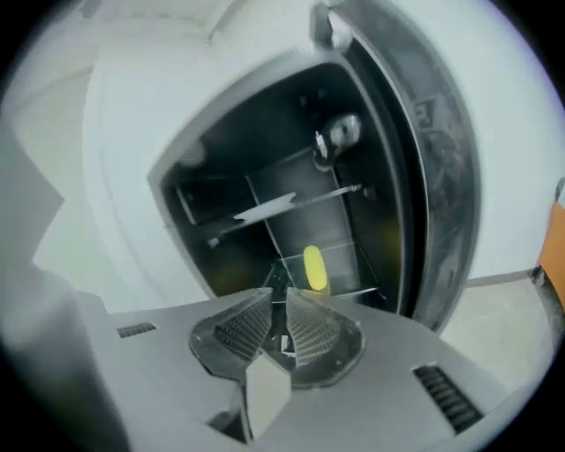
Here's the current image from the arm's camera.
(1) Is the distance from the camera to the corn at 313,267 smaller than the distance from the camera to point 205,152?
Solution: No.
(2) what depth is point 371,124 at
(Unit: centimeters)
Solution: 10.0 centimeters from the camera.
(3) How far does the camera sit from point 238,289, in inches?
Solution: The camera is 12.1 inches from point 238,289.
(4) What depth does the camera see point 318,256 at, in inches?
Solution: It's roughly 13.9 inches from the lens.
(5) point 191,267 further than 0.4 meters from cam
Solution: No.
